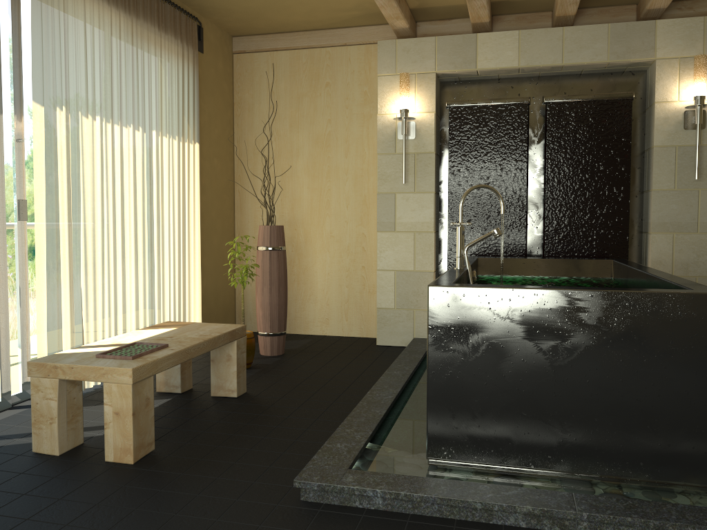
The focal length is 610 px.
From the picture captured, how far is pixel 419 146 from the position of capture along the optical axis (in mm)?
4788

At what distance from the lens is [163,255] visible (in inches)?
172

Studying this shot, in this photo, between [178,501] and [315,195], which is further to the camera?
[315,195]

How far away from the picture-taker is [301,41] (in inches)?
209

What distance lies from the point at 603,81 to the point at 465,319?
318 cm

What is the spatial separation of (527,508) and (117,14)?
3.61 metres

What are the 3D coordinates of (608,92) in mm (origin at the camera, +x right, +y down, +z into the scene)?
(1961, -1253, 4706)

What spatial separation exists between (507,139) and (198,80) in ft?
8.01

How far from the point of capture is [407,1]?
4.60 metres

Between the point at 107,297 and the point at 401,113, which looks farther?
the point at 401,113

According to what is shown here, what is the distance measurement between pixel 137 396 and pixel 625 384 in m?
1.93

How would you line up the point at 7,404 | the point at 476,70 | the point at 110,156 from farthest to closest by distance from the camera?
the point at 476,70 → the point at 110,156 → the point at 7,404

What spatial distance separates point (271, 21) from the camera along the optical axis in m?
5.06

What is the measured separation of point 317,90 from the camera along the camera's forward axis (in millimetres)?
5306

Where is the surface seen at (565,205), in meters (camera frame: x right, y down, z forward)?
(1.58, -0.37, 4.56)

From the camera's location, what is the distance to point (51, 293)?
3321 mm

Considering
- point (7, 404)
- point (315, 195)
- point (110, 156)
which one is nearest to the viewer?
point (7, 404)

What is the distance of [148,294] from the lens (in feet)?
13.7

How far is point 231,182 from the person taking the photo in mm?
5502

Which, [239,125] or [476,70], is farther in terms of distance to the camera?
[239,125]

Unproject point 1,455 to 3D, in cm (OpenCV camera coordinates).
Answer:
(-151, 86, 262)

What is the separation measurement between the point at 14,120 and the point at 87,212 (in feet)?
2.01

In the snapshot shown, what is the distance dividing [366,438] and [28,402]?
2018 mm
